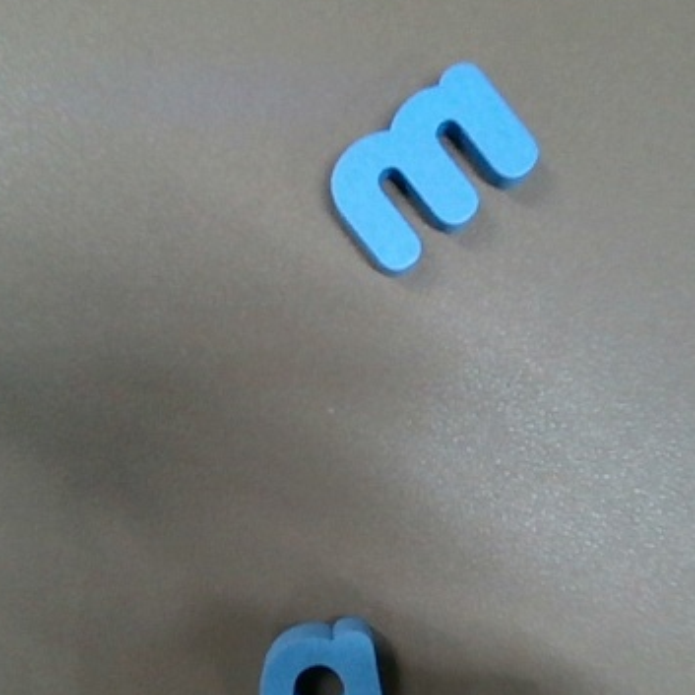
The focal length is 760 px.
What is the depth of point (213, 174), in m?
0.147
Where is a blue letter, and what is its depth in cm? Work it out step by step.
Location: (463, 109)
Endpoints: (351, 229), (507, 106)
Size in the image = √((507 − 351)² + (229 − 106)²) = 199 px
True size ≈ 3.7 cm
Distance from the camera = focal length × true size / size in the image = 760 × 3.7 / 199 = 14.1 cm
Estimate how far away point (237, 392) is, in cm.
15.0
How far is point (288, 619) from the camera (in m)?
0.153
